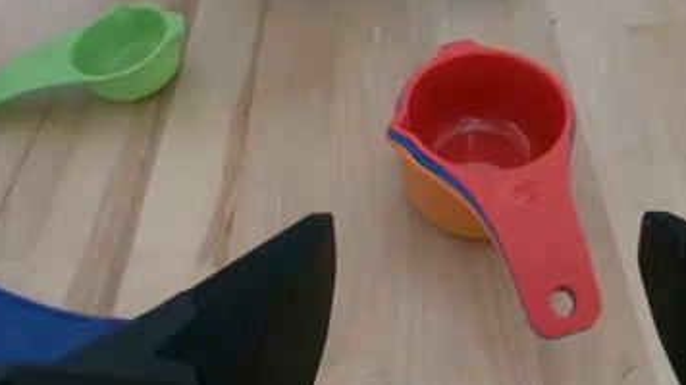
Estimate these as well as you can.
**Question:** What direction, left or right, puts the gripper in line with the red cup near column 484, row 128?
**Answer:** Right

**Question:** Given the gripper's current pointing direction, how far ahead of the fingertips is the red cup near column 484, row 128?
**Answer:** 0.206m

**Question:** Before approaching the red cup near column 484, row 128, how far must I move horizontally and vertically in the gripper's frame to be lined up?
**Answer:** Right 0.020m and down 0.056m

